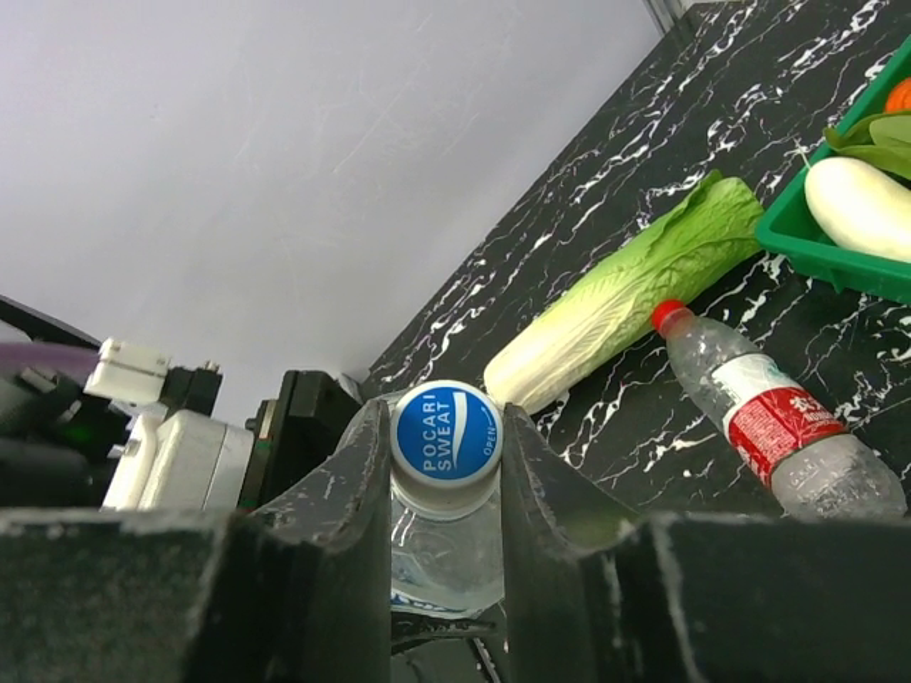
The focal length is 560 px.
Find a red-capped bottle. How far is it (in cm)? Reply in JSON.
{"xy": [820, 473], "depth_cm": 32.7}
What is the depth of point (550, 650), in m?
0.069
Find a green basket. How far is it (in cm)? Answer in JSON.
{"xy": [789, 231], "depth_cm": 44.0}
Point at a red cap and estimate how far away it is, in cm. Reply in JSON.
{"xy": [669, 306], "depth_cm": 48.1}
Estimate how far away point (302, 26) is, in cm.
65.2
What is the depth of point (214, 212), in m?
0.706
